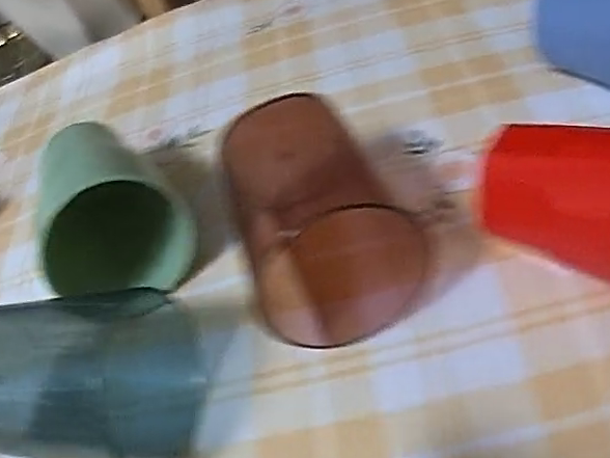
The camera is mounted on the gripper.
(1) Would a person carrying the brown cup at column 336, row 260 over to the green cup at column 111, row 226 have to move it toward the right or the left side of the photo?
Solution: Left.
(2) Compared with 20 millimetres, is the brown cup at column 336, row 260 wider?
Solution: Yes.
